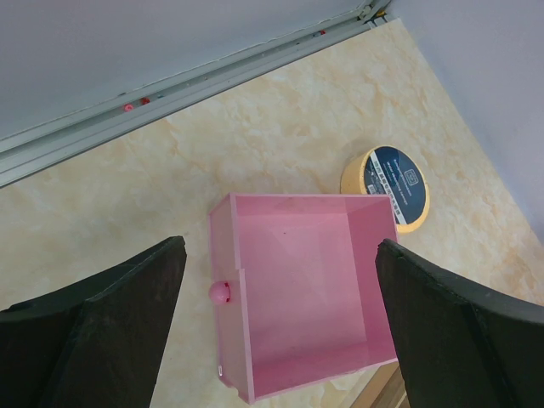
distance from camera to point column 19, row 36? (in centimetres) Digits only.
22.8

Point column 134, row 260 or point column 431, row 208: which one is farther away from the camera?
point column 431, row 208

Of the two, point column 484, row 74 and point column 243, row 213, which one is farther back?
point column 484, row 74

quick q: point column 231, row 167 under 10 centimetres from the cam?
no

